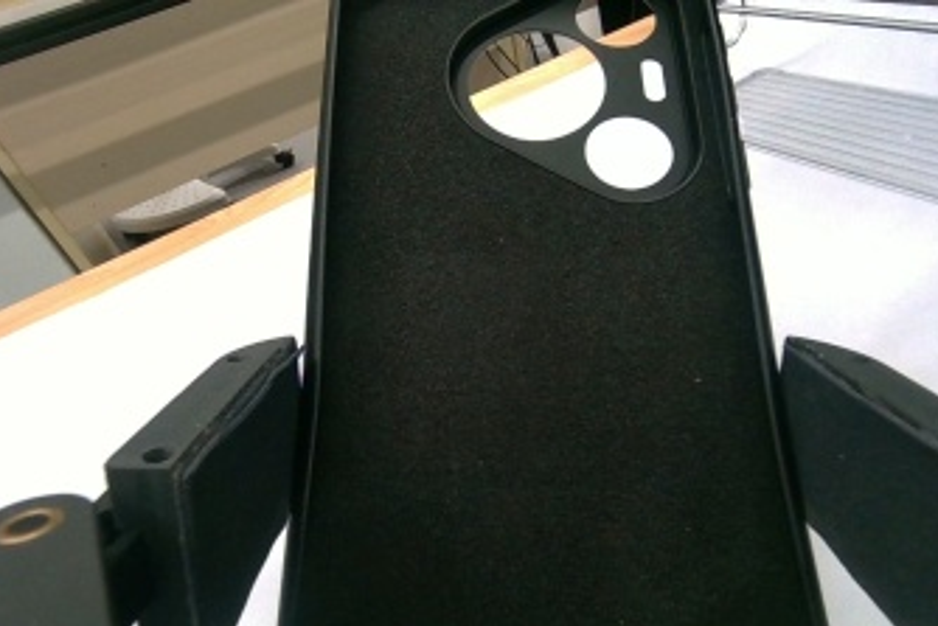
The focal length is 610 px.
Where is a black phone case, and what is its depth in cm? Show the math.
Location: (549, 512)
Edges: (310, 336), (768, 336)
Apparent size = 768 − 310 = 458 px
Real size ≈ 7.3 cm
Distance = focal length × real size / apparent size = 610 × 7.3 / 458 = 9.7 cm
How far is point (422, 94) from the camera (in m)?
0.114
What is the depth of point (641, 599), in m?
0.087
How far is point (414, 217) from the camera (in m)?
0.103
